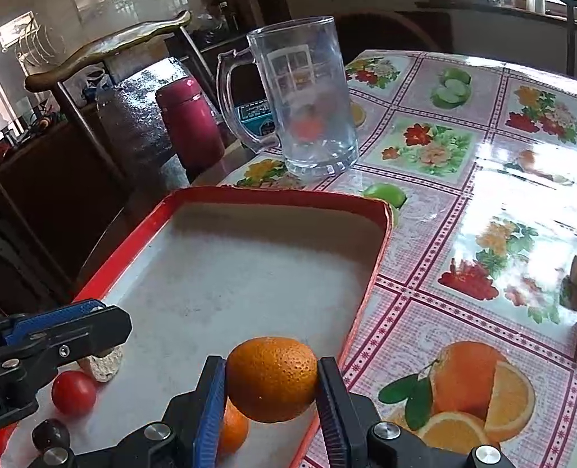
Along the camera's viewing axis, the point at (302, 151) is 32.9 cm out.
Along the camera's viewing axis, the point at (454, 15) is 118.0 cm out.
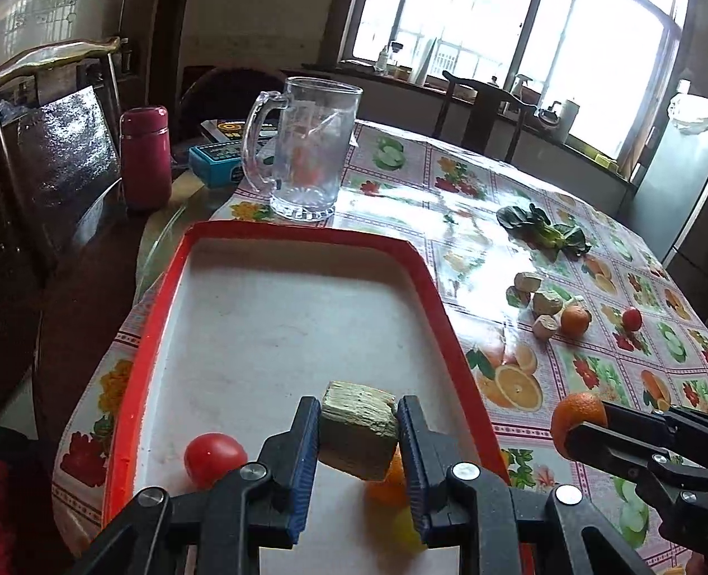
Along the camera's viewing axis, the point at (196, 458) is 13.6 cm out.
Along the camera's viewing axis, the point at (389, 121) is 153.2 cm out.
